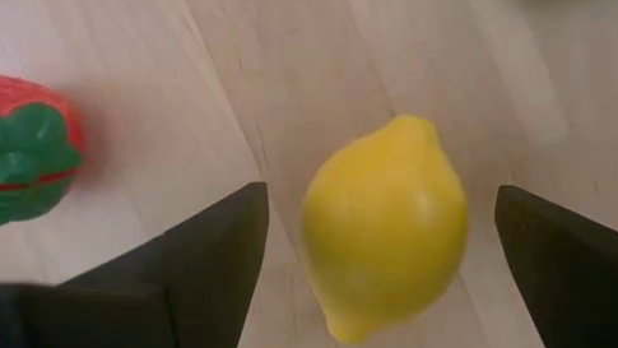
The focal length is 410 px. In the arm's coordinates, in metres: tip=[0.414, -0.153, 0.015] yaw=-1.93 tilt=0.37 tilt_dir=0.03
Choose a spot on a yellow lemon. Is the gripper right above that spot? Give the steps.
Yellow lemon: at (386, 204)
Going straight down, the gripper lands at: (383, 211)
Error right in the image ≈ 0.001 m
Error up in the image ≈ 0.005 m
Image right, in the arm's axes = (cos(yaw), sin(yaw)) = (cos(-1.93), sin(-1.93)) = (-0.352, -0.936)
Image up, in the arm's axes = (-sin(yaw), cos(yaw)) = (0.936, -0.352)
Move = error right × image right + error up × image up = 0.001 × (-0.352, -0.936) + 0.005 × (0.936, -0.352) = (0.004, -0.003) m
New position = tip + move = (0.414, -0.153) + (0.004, -0.003) = (0.418, -0.156) m
Distance to move = √(0.004² + (-0.003)²) = 0.005 m
Lined up (within 0.02 m)? 0.005 < 0.02, so yes
